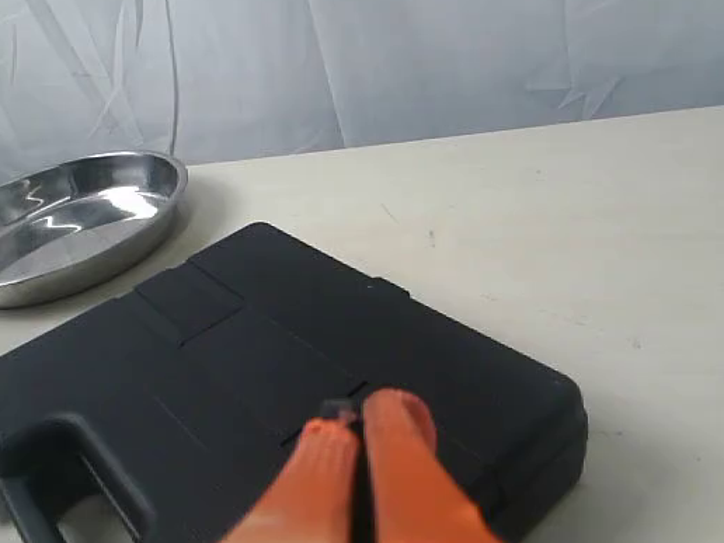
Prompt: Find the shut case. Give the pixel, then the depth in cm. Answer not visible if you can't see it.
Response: (270, 336), 34.4 centimeters

